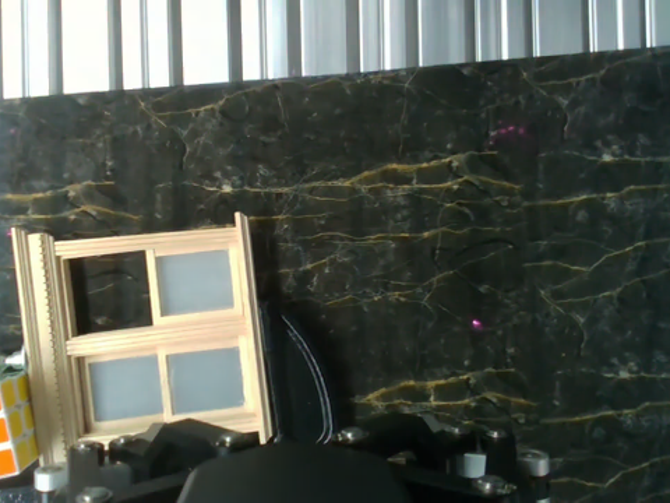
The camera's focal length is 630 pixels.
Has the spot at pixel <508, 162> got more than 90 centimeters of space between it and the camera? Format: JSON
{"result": false}
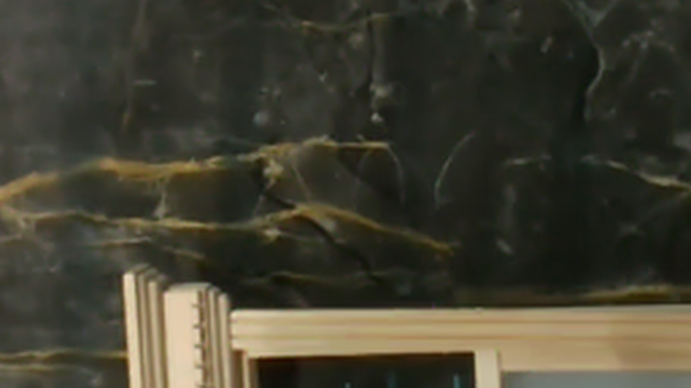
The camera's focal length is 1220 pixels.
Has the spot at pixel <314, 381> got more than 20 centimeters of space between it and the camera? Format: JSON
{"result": true}
